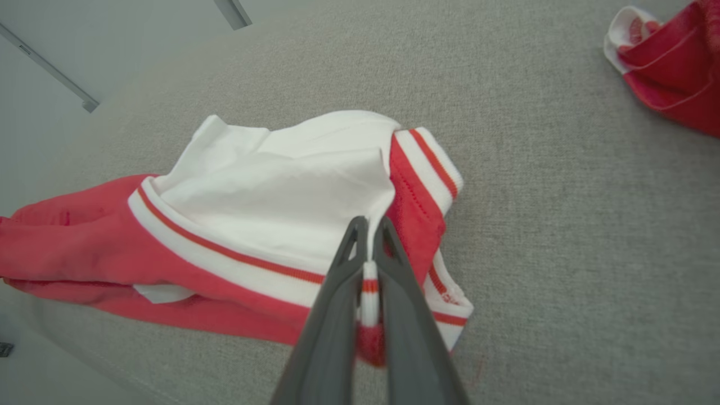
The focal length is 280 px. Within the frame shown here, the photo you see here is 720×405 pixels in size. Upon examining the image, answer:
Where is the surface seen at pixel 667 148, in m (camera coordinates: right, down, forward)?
(0.121, -0.021, 0.103)

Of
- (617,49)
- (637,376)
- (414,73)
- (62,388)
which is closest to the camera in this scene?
(637,376)

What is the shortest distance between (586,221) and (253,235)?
133mm

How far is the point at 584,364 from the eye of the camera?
0.305 feet

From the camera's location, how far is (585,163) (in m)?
0.114

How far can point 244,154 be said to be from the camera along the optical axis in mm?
142

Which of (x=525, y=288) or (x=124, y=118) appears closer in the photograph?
(x=525, y=288)

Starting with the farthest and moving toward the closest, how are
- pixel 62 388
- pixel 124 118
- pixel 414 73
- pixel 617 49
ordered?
pixel 124 118
pixel 62 388
pixel 414 73
pixel 617 49

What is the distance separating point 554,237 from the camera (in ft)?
0.358

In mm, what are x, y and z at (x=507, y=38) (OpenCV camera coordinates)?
(89, -98, 164)

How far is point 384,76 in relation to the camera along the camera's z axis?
0.606ft

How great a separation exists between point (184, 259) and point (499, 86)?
7.02 inches

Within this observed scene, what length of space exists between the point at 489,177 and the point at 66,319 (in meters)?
0.376

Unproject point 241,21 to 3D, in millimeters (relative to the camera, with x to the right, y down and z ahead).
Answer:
(-316, -482, 727)

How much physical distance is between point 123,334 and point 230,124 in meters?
0.180

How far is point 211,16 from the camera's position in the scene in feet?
2.390

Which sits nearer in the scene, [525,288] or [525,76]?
[525,288]

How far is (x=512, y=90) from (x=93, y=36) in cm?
129.3

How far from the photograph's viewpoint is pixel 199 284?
12.1 cm

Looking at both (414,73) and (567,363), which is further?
(414,73)

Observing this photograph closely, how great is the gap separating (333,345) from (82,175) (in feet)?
1.423

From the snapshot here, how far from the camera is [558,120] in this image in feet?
0.416

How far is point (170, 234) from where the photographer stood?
0.123m
